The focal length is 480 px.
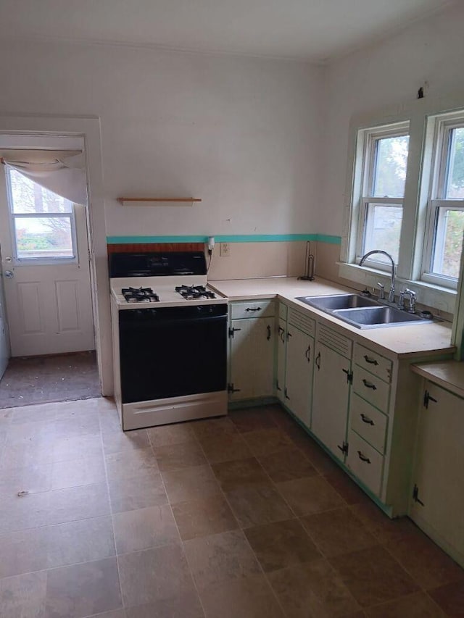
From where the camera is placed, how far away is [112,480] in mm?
2703

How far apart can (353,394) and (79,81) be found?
2761mm

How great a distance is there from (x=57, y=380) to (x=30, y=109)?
7.14 ft

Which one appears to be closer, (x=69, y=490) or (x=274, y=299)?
(x=69, y=490)

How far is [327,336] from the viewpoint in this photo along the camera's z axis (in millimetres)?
2822

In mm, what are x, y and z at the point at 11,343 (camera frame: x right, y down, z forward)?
(-2172, 335, 4723)

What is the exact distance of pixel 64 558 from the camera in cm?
213

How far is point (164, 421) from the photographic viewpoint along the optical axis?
3326mm

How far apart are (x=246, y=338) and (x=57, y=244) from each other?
7.89 ft

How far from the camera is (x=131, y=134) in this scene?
138 inches

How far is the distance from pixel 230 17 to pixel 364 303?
197cm

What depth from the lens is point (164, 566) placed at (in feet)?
6.85

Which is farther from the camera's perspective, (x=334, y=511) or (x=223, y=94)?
(x=223, y=94)

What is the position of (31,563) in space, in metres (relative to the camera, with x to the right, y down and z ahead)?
(-0.88, 1.11, 2.10)

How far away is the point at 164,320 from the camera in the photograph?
3154mm

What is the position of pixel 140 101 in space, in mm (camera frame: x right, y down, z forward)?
(-663, -1505, 3473)

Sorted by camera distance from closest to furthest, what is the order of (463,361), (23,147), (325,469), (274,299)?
(463,361)
(325,469)
(274,299)
(23,147)

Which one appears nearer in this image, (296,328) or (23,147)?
(296,328)

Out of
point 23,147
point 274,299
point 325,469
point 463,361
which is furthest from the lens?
point 23,147

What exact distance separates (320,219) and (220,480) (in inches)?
92.2

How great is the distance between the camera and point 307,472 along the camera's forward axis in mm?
2797

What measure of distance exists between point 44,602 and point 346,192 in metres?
3.15

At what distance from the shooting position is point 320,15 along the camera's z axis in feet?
9.12
